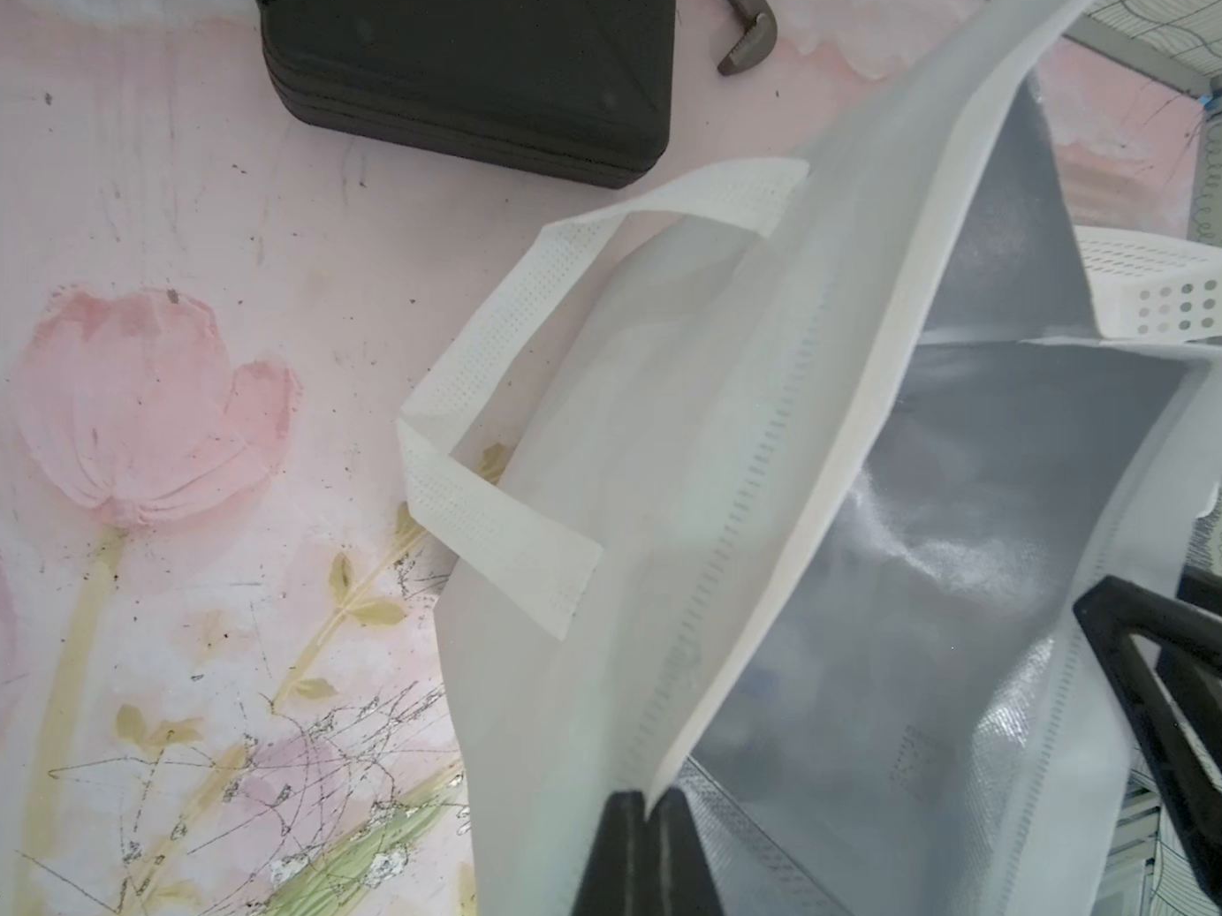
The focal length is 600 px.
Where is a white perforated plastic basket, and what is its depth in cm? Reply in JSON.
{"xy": [1163, 283], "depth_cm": 53.8}
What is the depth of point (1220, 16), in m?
0.536
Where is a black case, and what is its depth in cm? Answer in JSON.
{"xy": [515, 70], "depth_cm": 27.7}
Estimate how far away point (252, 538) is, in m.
0.309
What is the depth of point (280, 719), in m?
0.323
